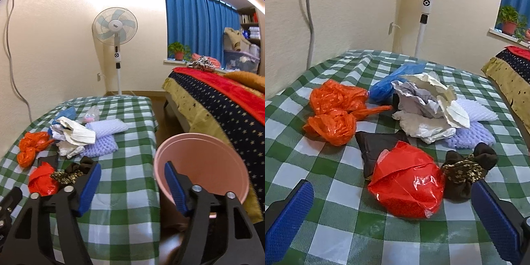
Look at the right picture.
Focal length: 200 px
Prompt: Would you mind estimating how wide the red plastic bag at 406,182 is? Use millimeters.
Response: 72 millimeters

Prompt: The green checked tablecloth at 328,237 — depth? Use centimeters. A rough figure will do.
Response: 14 centimeters

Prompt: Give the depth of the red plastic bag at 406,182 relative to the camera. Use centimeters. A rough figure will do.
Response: 18 centimeters

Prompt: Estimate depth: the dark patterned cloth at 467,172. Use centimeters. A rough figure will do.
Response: 19 centimeters

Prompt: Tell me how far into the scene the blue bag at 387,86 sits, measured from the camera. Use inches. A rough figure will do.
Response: 12 inches

